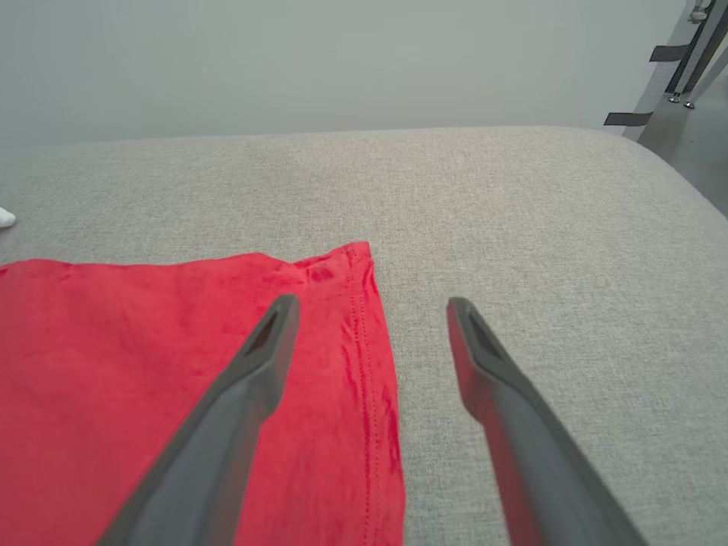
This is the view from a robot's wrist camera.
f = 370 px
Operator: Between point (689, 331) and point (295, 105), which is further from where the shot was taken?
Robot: Point (295, 105).
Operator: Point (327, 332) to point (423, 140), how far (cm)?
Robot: 21.8 centimetres.
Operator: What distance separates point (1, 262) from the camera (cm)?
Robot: 22.7 centimetres.
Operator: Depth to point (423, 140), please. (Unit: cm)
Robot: 33.3 centimetres.
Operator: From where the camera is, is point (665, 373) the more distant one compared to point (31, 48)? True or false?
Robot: False.
